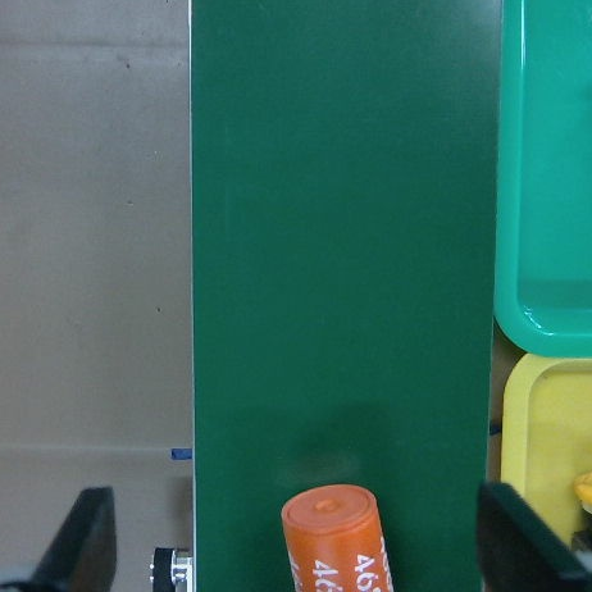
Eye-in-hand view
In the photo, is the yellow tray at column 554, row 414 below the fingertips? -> No.
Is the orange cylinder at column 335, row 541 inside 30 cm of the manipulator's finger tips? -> Yes.
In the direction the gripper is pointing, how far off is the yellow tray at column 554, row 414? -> 20 cm.
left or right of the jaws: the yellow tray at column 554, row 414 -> Right.
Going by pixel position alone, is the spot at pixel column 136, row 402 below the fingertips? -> No.
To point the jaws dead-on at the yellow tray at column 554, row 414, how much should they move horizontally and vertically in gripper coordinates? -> Right by 18 cm and down by 4 cm.
